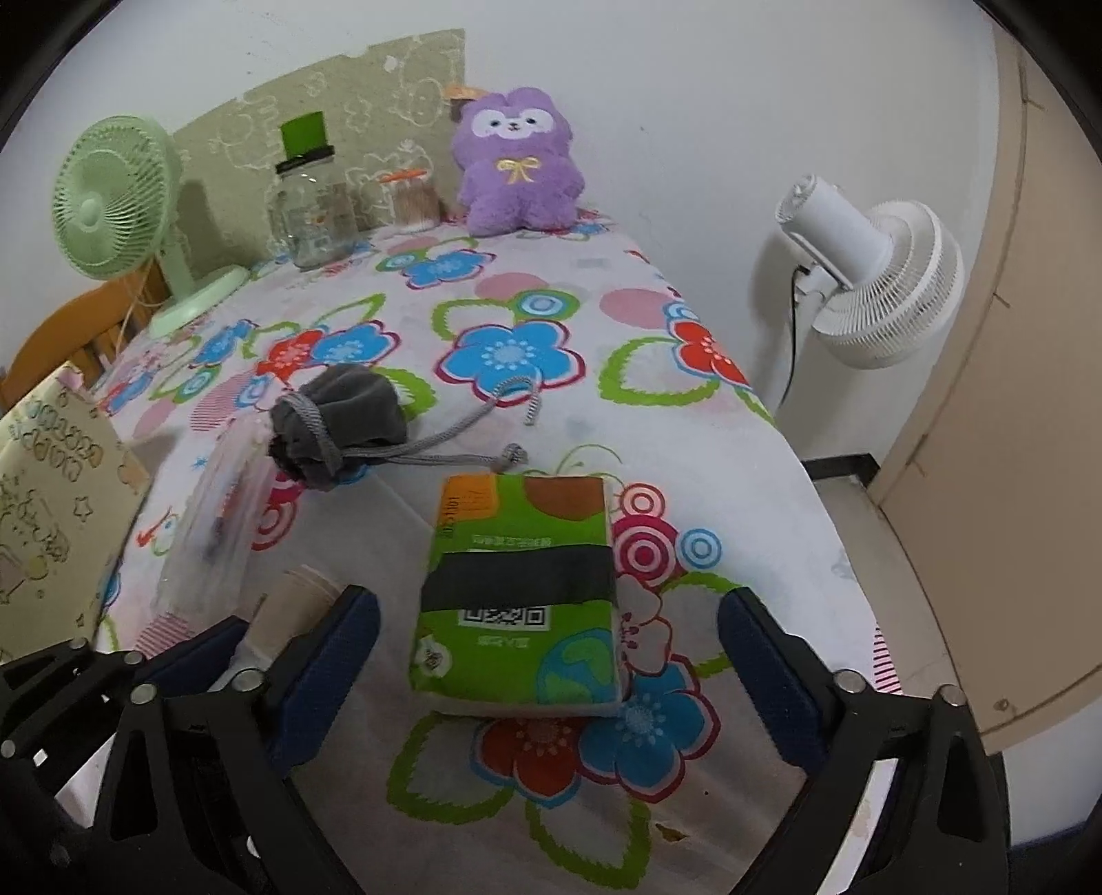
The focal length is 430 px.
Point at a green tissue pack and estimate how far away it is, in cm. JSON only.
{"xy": [518, 623], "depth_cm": 10.2}
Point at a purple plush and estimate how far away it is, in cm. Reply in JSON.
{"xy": [510, 147], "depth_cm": 34.7}
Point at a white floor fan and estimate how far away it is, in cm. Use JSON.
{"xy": [881, 287], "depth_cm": 37.5}
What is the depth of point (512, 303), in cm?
27.2
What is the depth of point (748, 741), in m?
0.094
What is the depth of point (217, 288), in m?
0.385
